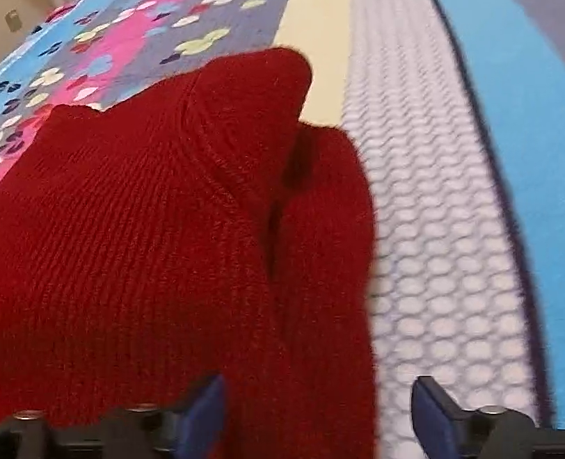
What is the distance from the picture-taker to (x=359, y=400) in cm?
18.7

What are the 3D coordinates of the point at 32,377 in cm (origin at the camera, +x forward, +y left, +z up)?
(20.2, 11.0, -6.2)

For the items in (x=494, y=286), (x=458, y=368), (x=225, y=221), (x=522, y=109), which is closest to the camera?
(x=225, y=221)

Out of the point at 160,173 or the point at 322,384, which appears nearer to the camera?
the point at 322,384

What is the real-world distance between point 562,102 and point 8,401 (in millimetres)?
439

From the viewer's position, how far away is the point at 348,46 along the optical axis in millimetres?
533

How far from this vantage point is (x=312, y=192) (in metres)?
0.26

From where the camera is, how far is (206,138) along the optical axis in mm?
253

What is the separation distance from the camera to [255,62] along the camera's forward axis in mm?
304

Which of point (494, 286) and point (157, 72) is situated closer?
point (494, 286)

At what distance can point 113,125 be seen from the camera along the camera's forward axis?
333 mm

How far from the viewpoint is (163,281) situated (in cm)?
20.5

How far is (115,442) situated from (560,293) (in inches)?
9.74

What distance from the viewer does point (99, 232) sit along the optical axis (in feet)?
0.78

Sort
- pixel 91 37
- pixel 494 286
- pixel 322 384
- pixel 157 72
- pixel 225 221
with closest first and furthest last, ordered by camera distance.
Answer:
pixel 322 384
pixel 225 221
pixel 494 286
pixel 157 72
pixel 91 37

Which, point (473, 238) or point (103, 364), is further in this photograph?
point (473, 238)

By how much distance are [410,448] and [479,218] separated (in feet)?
0.51

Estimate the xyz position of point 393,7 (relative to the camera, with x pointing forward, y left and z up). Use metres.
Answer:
(0.601, -0.134, 0.280)

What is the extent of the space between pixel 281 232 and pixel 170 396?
85mm

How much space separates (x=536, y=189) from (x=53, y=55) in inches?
31.15

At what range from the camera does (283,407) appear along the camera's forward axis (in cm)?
16.8

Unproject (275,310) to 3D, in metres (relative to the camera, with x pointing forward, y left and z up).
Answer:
(0.195, 0.003, -0.030)

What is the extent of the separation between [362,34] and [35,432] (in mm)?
551
